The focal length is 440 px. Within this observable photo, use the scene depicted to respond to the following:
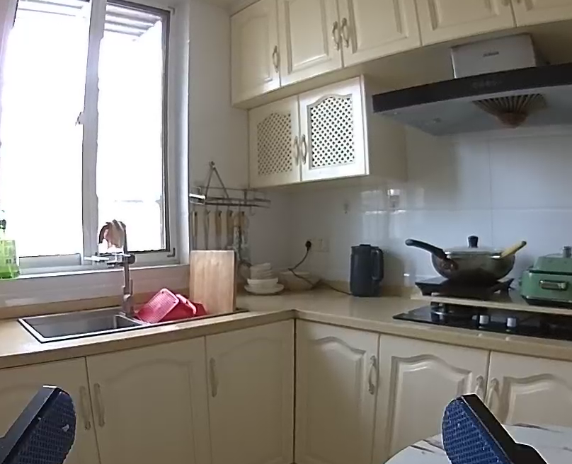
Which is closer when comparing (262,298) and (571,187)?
(571,187)

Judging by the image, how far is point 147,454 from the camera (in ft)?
4.184

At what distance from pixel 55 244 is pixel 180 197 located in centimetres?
65.6

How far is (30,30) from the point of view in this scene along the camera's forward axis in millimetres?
1700

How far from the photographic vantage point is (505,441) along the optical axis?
9.0 centimetres

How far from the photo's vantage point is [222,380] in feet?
4.956

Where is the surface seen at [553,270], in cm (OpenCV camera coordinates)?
(82.8, 10.2, 120.4)

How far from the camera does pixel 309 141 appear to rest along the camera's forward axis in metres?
2.123

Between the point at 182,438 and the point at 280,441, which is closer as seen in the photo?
the point at 182,438

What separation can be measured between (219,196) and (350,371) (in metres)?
1.110

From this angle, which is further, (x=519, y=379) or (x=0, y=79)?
(x=0, y=79)

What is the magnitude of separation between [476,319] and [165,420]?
3.589 ft

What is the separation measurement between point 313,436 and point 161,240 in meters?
1.164

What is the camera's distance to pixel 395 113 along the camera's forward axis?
1671 millimetres

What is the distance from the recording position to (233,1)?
2.307 meters

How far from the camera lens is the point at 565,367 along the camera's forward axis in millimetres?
1070

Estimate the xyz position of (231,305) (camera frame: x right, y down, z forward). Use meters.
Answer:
(-0.213, 0.292, 1.744)

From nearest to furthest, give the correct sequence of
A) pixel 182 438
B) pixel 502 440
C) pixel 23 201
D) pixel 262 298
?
1. pixel 502 440
2. pixel 182 438
3. pixel 23 201
4. pixel 262 298

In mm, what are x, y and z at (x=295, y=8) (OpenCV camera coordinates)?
(61, -1118, 2041)

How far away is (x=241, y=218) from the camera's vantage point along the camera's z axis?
234.7cm

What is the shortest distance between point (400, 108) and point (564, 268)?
81.9 centimetres

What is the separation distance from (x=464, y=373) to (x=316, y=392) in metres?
0.657

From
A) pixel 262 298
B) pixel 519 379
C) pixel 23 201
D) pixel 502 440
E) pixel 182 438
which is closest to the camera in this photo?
pixel 502 440
